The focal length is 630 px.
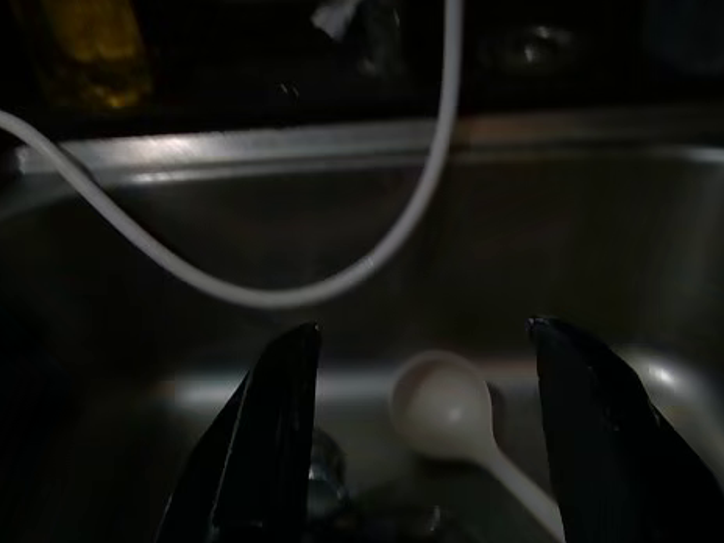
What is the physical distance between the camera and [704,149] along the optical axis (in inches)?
14.61

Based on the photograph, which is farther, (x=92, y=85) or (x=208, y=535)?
(x=92, y=85)

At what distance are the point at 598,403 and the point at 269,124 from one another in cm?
35.5

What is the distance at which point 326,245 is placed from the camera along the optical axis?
431 millimetres

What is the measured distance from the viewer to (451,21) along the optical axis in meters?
0.356

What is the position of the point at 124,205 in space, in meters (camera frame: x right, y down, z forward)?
(-0.155, -0.044, 0.409)

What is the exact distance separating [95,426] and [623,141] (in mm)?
403

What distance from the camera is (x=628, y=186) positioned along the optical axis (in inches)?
15.39

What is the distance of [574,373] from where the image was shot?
0.090 m

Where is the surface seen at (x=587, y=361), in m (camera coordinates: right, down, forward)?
(0.032, 0.013, 0.089)

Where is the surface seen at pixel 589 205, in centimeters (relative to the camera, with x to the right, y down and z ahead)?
(14.7, -4.3, 40.0)

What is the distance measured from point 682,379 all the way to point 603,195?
5.84 inches

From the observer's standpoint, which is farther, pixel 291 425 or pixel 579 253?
pixel 579 253

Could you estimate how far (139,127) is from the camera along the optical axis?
1.352 feet

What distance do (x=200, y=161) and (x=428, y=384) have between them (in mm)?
217

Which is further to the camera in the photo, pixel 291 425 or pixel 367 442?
pixel 367 442

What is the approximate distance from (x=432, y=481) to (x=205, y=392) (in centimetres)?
18.0

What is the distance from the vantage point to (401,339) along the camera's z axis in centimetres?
46.9

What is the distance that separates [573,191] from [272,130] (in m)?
0.198

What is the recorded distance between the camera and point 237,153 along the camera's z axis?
1.316 ft

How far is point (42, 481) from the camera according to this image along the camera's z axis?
1.338ft
